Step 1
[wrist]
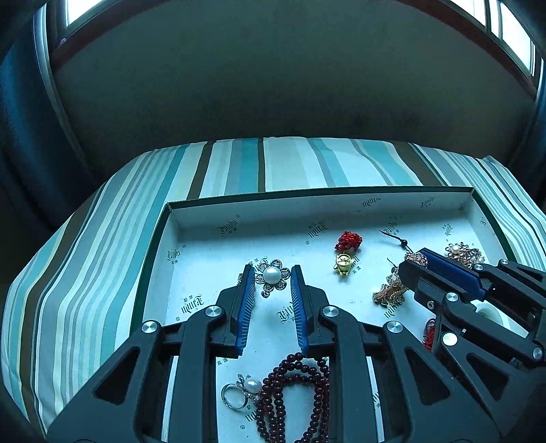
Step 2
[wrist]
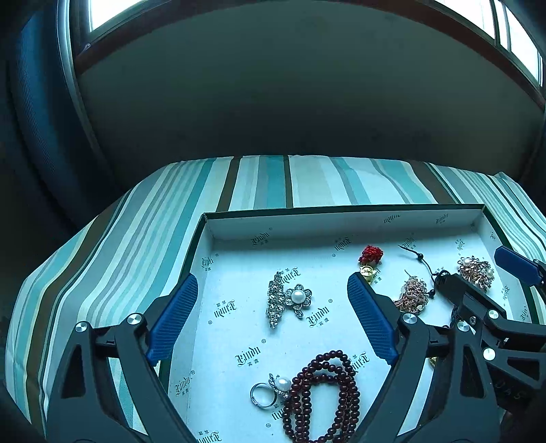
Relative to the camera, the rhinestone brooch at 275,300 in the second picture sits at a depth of 15 cm.
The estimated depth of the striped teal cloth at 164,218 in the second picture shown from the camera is 26 cm.
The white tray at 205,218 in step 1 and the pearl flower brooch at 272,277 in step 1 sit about 8 cm from each other.
